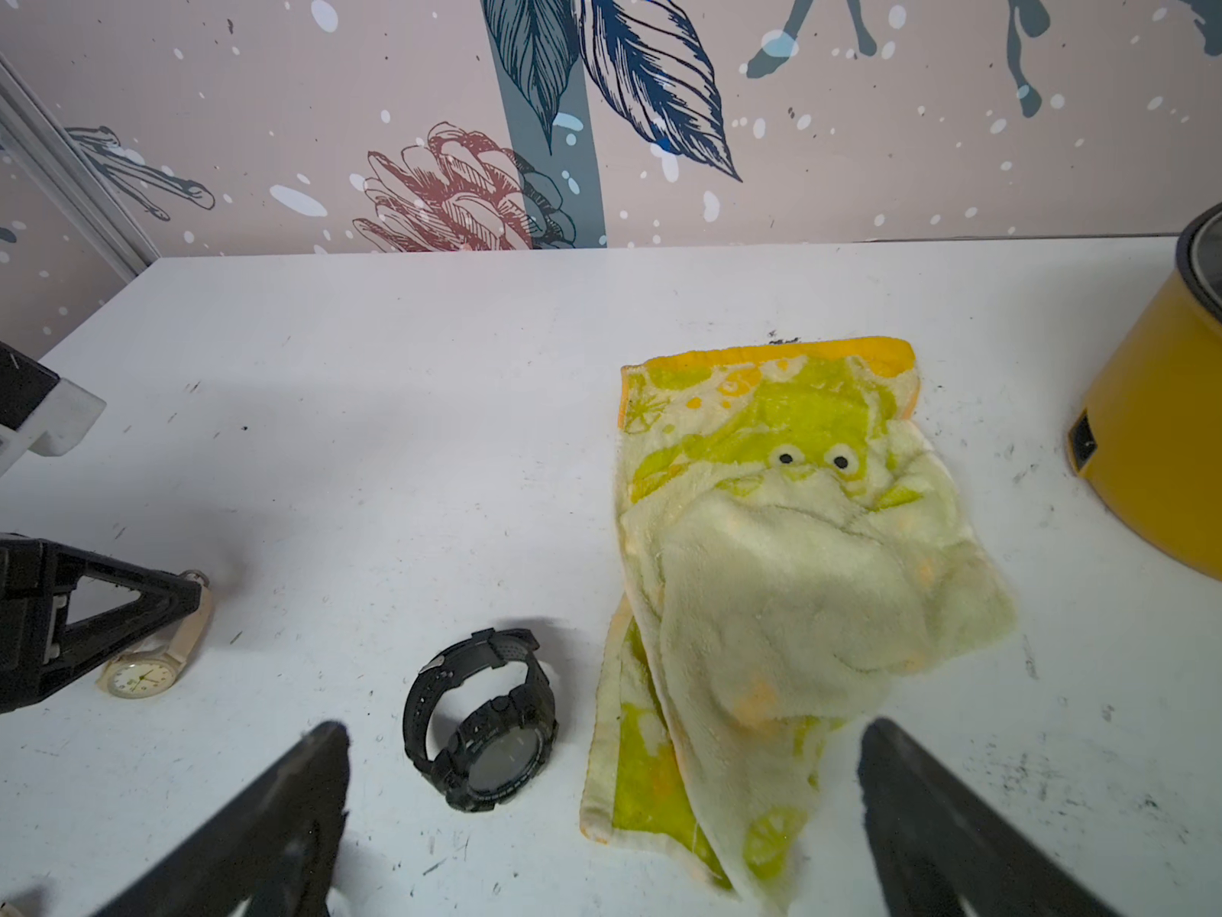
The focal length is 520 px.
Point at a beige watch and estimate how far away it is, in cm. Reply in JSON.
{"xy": [137, 673], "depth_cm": 29.7}
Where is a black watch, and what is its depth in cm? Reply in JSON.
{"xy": [494, 756], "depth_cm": 23.0}
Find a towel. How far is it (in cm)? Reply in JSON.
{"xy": [809, 575], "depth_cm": 28.6}
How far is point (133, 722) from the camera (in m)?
0.301
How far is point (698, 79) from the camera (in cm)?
45.9
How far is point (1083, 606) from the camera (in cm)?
27.4
